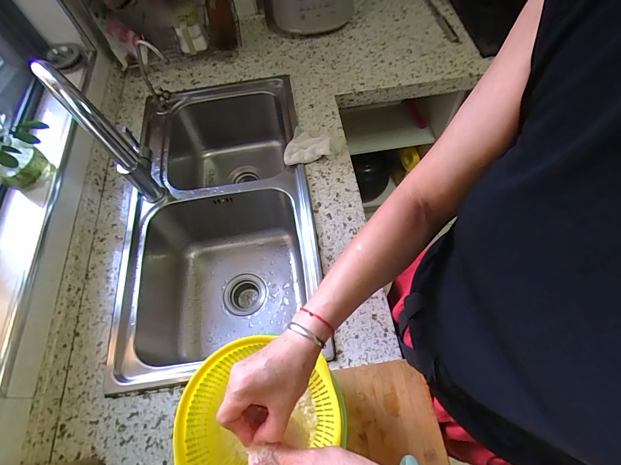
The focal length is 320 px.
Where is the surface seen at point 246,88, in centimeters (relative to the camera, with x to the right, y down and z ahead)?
(-17.8, -40.0, 90.1)

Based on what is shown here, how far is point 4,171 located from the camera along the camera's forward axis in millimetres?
591

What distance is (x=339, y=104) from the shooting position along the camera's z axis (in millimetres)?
887

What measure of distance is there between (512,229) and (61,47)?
103.1 cm

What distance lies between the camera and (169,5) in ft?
2.516

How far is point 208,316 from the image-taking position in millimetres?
807

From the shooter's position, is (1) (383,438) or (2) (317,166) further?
(2) (317,166)

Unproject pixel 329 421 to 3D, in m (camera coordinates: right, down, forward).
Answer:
(0.026, 0.260, 0.445)

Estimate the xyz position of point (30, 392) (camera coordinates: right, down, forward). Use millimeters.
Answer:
(-440, 252, 509)

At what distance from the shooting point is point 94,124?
1.371ft

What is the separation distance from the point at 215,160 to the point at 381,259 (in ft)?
2.652

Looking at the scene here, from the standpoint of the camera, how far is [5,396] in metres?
0.473

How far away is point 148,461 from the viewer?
50.3 cm

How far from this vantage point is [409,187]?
37.7cm

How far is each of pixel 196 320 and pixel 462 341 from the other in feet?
2.145

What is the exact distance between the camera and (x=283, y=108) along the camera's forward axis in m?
1.012

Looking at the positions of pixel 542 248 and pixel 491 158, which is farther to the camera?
pixel 491 158

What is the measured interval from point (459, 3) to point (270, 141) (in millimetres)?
682

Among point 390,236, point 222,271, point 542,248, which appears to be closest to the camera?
point 542,248

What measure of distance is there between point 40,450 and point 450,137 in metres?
0.722

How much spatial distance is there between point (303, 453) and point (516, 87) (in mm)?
368

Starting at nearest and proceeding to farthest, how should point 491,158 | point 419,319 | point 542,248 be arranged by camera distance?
point 542,248 → point 491,158 → point 419,319

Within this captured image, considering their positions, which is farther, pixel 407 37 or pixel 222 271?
pixel 407 37
